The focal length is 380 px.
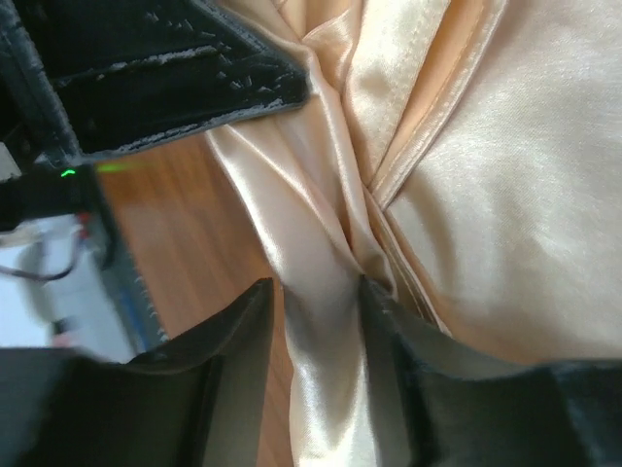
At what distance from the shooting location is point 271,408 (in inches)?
9.31

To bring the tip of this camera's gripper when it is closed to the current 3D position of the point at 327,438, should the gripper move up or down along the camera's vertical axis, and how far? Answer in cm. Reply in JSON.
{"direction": "down", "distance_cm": 6.3}

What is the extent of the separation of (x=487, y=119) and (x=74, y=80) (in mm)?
116

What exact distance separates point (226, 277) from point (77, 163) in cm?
14.0

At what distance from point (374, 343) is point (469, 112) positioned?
0.234ft

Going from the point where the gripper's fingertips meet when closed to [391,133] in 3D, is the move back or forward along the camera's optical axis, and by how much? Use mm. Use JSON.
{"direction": "back", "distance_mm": 22}

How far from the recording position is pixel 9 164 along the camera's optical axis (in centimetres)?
9.7

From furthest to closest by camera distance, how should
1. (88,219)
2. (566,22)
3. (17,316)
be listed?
1. (17,316)
2. (88,219)
3. (566,22)

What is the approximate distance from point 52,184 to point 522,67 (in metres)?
0.458

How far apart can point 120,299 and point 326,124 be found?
1.265 ft

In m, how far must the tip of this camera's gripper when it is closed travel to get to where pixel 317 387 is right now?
0.040

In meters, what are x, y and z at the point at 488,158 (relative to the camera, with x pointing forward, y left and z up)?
(0.109, -0.048, 0.023)

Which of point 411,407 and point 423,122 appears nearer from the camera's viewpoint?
point 411,407

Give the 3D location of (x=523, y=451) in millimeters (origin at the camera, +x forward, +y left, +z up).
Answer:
(37, -20, -21)

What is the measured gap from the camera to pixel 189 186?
0.830ft

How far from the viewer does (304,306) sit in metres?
0.144

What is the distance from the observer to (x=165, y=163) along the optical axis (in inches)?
10.79

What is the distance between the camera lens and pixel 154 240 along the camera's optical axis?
1.071 feet

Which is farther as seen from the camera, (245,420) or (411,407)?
(245,420)

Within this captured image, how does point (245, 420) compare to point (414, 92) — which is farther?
point (414, 92)

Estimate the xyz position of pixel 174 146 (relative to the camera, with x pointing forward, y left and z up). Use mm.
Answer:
(256, 97, 63)

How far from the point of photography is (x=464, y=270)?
122 mm

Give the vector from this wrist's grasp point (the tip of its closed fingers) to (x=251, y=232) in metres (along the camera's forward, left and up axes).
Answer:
(0.060, 0.035, 0.022)

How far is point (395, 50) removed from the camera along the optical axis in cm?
11.9

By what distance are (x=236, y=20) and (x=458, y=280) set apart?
10.9 centimetres

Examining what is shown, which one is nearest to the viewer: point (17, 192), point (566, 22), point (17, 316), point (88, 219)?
point (566, 22)

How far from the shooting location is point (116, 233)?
1.328 feet
